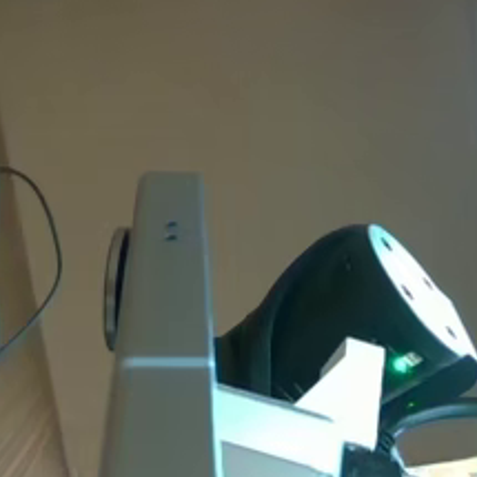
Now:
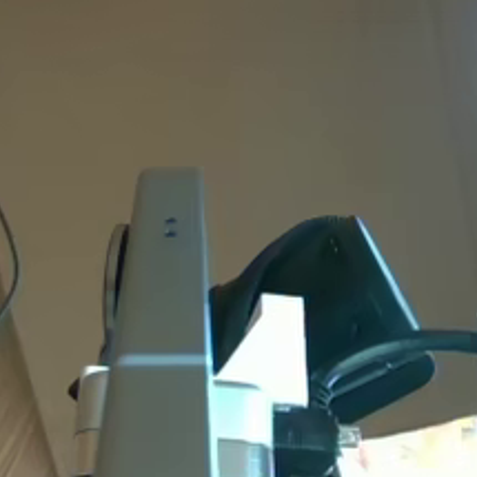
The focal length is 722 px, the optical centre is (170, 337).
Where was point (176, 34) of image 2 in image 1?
[223, 59]
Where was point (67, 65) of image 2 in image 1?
[115, 82]
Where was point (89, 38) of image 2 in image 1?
[139, 58]
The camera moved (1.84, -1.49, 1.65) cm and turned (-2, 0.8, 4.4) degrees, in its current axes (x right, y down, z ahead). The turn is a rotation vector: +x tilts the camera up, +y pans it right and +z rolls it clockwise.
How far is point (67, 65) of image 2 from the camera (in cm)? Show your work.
Same point in image 1: (115, 82)
Lens distortion: small
Corrected for the turn = (115, 82) rotated by (2, -0.8, -4.4) degrees = (83, 58)
Parallax in x = 83 - 67 = 16 px
Pixels from centre = 83 - 170 = -87 px
Depth = (focal length * move right - pixels from centre * move ahead) / parallax = (722 * 1.84 - (-87) * 1.65) / 16 = (1328.48 - (-143.55)) / 16 = 1472.03 / 16 = 92.0 cm
